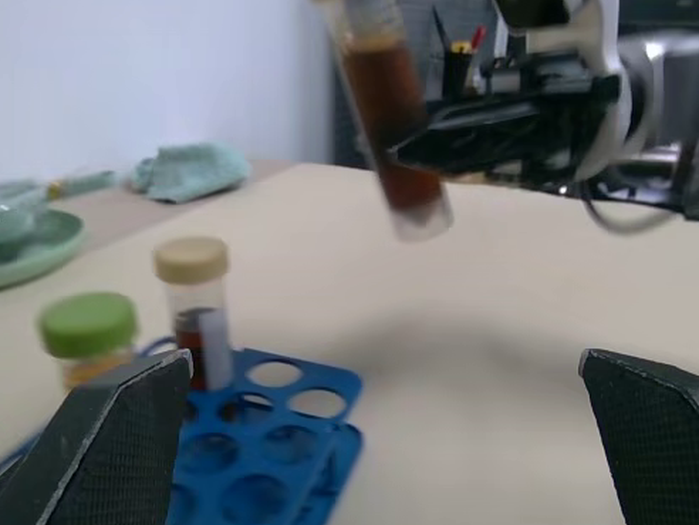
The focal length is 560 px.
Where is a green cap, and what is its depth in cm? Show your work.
Position in the image: (81, 326)
Endpoints: (42, 334), (135, 316)
Apparent span = sqrt((135 - 42)**2 + (334 - 316)**2) = 95 px
Physical span ~ 3.2 cm
Distance = focal length * physical span / apparent span = 560 * 3.2 / 95 = 18.9 cm
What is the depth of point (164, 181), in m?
0.76
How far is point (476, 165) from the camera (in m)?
0.27
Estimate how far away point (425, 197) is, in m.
0.28
